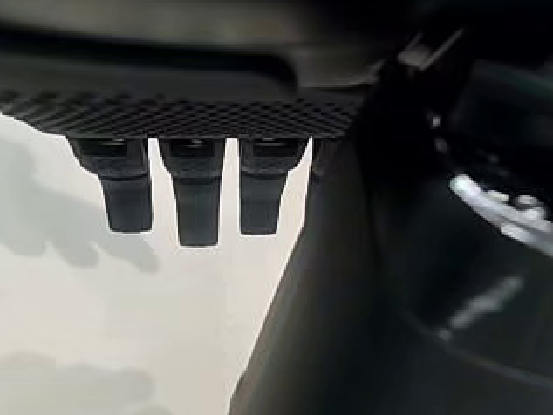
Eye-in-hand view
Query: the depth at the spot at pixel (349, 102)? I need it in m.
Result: It's about 0.081 meters away.
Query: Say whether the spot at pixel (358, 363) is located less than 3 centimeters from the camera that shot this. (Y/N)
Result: N
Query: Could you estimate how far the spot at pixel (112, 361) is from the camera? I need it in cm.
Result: Its depth is about 23.1 centimeters.
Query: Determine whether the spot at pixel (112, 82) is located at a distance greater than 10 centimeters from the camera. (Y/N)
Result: N
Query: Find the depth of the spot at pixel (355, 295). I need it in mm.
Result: Close to 72 millimeters.
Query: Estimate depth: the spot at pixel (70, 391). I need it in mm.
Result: Approximately 216 millimeters.
